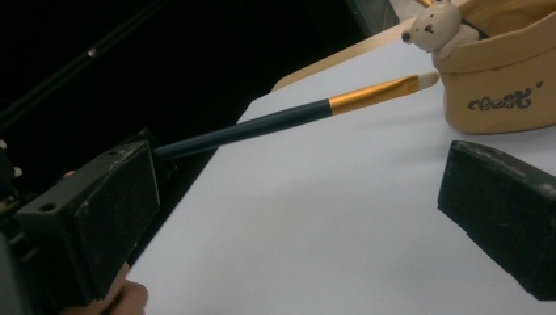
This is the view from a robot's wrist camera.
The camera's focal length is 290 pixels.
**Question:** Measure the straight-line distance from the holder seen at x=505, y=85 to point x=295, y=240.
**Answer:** About 19.3 centimeters, straight-line.

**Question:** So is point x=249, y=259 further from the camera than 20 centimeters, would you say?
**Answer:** Yes

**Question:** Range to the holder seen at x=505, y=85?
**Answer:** Roughly 17.1 centimeters.

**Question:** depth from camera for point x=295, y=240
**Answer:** It's 26.1 centimeters away.

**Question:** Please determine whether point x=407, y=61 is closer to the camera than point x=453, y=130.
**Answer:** No

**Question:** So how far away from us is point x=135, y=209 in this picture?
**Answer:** About 7.9 centimeters from the camera.

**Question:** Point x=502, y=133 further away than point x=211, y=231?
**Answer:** No

